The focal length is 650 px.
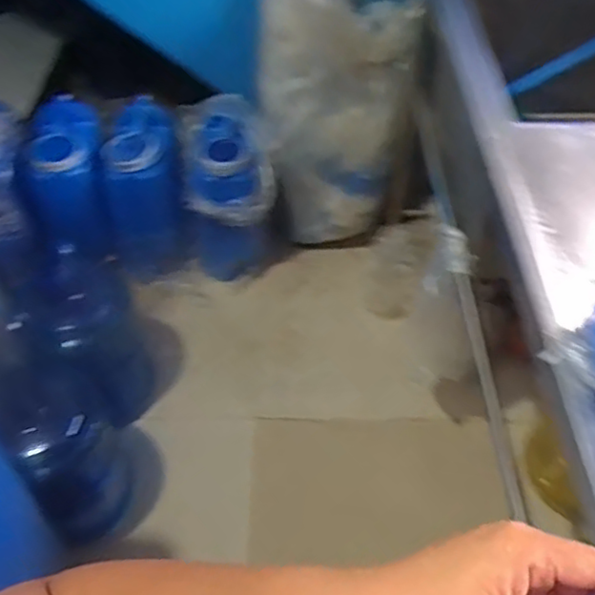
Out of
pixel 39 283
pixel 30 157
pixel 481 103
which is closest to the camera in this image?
pixel 481 103

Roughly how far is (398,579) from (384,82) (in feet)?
4.492

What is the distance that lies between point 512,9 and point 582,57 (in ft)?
0.560

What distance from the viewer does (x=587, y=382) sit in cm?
66.3

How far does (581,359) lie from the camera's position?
0.672 m

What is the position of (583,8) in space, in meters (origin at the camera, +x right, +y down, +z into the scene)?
(0.584, -0.592, 1.337)

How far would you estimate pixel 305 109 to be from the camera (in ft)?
4.989

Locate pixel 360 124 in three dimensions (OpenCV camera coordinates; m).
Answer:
(0.153, -0.416, 1.576)

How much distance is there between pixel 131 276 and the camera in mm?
1727

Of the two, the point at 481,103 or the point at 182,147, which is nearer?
the point at 481,103

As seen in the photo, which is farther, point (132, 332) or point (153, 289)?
point (153, 289)

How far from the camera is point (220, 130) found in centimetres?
157.0

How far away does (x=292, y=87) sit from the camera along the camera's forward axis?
1476 millimetres

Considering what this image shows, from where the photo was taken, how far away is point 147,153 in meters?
1.534

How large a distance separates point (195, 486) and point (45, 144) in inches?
35.60

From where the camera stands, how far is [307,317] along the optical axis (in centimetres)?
177.6

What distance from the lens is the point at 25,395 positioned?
4.337 feet

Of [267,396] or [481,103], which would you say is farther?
[267,396]

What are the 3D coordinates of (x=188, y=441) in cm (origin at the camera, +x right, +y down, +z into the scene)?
(-26.6, 34.9, 159.2)

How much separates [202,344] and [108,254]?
13.92 inches

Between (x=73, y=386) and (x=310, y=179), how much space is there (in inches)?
29.61

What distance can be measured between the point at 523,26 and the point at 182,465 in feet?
4.095

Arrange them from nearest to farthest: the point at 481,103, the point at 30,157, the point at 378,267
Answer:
the point at 481,103 → the point at 30,157 → the point at 378,267
